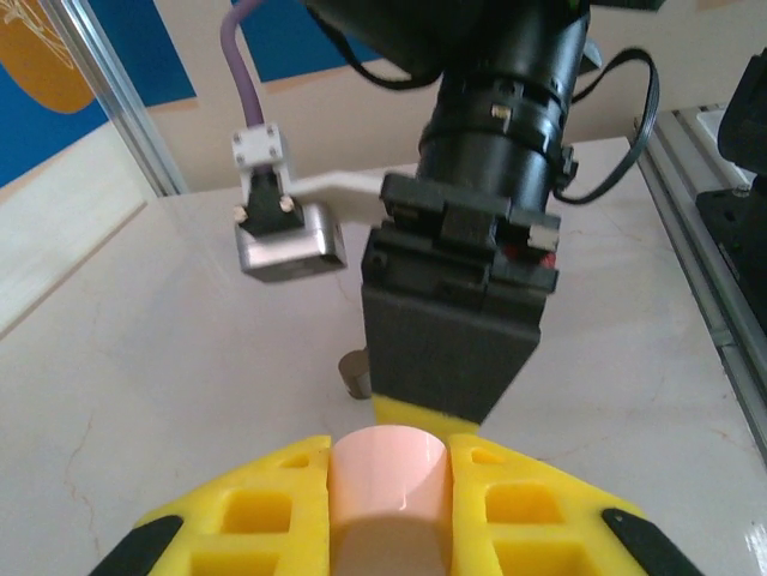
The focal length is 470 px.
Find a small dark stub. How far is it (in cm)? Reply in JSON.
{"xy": [356, 373], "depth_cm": 33.3}
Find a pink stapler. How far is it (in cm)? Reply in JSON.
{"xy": [390, 486], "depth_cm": 7.0}
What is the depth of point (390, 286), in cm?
15.8
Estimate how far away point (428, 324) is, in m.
0.150
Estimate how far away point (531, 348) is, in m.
0.146
